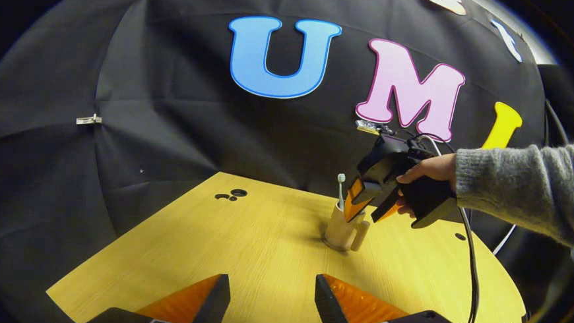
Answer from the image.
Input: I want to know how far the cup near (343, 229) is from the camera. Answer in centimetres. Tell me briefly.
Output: Maybe 43.6 cm.
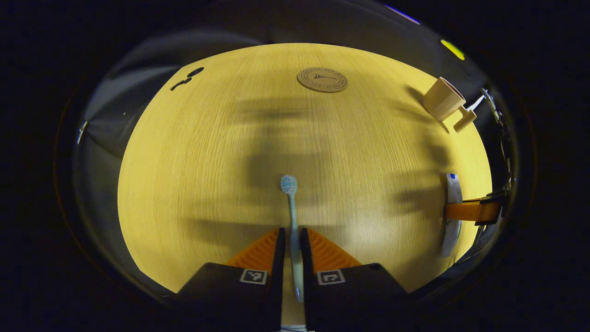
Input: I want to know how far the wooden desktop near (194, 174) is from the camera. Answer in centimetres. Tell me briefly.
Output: Maybe 16.0 cm.
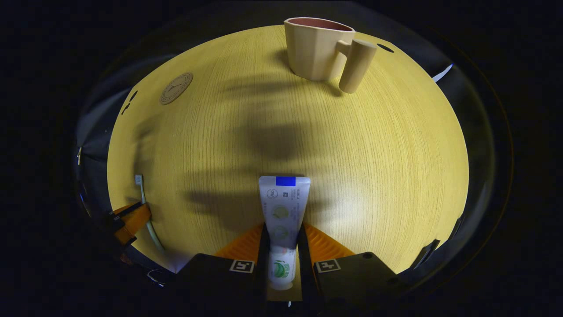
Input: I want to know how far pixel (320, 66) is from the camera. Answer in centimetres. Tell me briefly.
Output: Maybe 12.9 cm.
